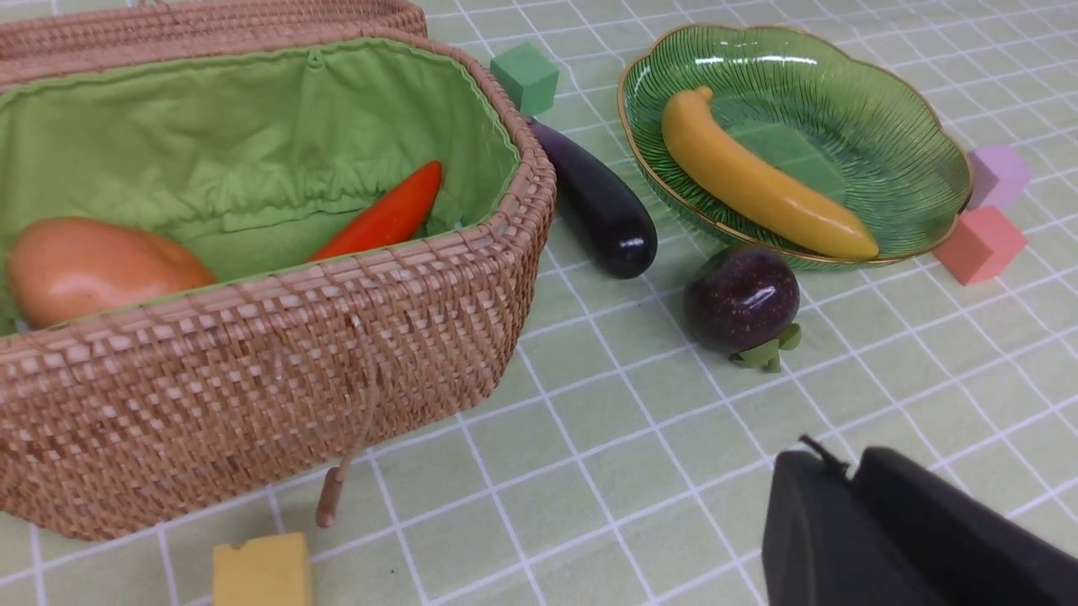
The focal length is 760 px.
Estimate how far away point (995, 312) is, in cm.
51.7
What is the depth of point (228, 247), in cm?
42.9
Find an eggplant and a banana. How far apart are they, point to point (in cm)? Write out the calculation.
Eggplant: at (600, 207), depth: about 46.4 cm
Banana: at (754, 188), depth: about 49.1 cm
Offset across the image: about 10.2 cm
Depth offset = 49.1 - 46.4 = 2.7 cm
Distance = sqrt(offset across the image^2 + depth offset^2) = sqrt(10.2^2 + 2.7^2) = 10.6 cm
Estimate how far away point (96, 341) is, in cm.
25.4
